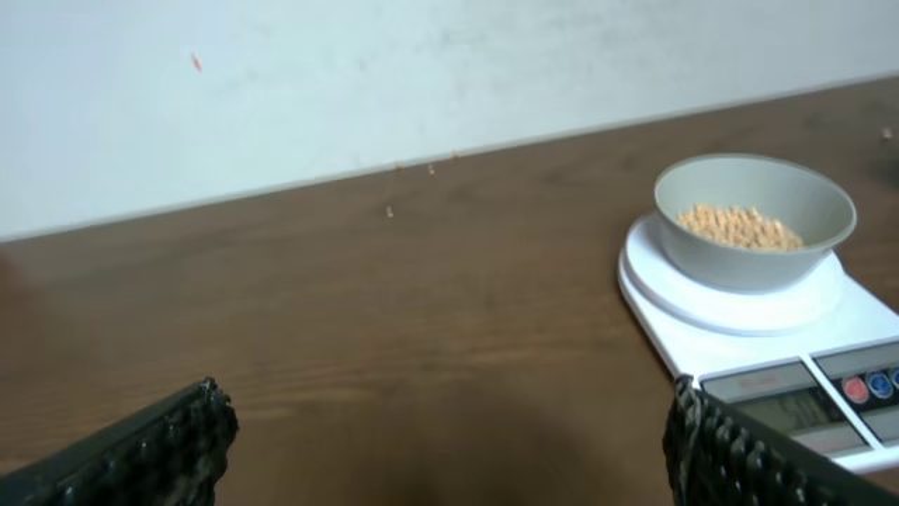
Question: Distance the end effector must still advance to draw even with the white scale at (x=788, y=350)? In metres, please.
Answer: 0.157 m in the pointing direction.

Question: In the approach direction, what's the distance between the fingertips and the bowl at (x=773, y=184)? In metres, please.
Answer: Roughly 0.260 m ahead of the tips.

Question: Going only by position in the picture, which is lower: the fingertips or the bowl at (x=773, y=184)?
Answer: In the picture, the fingertips appear lower than the bowl at (x=773, y=184).

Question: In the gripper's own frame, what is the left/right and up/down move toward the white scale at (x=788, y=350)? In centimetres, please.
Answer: Shift 21.0 cm right and 10.7 cm down.

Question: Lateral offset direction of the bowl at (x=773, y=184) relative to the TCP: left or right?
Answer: Right, as far as I can tell.

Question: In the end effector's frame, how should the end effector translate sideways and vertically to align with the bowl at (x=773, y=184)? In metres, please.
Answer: Shift 0.242 m right and 0.032 m down.

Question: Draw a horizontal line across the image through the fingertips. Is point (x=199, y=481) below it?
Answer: Yes.

